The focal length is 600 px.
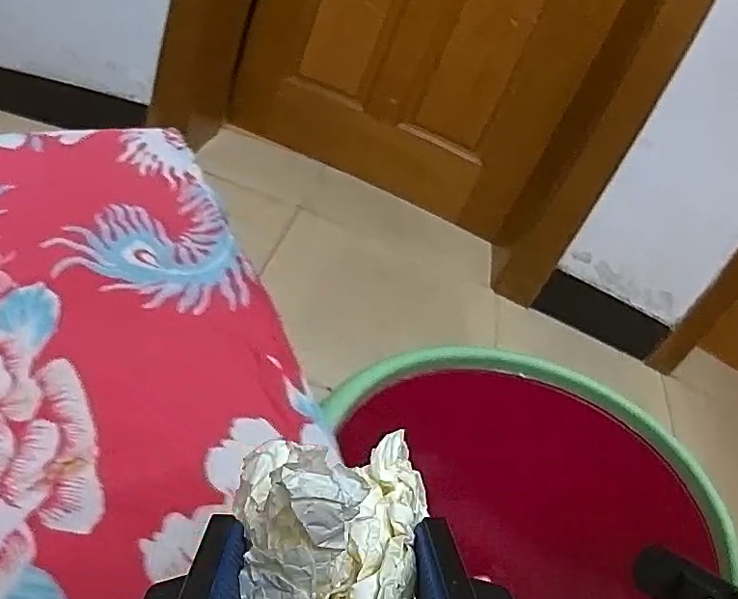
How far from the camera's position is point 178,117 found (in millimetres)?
1269

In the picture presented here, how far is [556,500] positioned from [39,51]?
4.795 ft

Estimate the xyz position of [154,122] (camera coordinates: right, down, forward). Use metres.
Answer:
(-0.486, -0.421, 1.278)

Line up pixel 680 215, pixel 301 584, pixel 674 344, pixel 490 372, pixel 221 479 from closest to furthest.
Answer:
pixel 301 584, pixel 221 479, pixel 490 372, pixel 680 215, pixel 674 344

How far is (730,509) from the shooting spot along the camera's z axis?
1.133 meters

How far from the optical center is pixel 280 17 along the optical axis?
4.435 feet

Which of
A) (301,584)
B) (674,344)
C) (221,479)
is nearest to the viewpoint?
(301,584)

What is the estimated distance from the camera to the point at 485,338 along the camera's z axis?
4.087 feet

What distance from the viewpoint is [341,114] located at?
4.810 feet

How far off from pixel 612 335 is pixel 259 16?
1.169m

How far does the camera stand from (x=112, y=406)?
0.661ft

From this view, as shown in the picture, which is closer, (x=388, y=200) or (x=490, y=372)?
(x=490, y=372)

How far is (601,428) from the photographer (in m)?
0.343

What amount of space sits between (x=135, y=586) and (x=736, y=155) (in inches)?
51.66

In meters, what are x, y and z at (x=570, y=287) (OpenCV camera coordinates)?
(0.472, -0.036, 1.344)

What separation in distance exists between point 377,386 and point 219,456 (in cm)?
11.2

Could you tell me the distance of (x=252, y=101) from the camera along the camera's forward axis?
1.492 m

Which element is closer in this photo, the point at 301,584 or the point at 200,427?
the point at 301,584

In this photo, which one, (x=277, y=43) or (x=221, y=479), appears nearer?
(x=221, y=479)

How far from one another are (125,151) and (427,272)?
1055 millimetres

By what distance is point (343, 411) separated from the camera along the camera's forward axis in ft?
0.887

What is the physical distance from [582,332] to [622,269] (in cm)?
19.6

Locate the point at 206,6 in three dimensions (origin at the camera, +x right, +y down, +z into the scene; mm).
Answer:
(-330, -635, 1128)
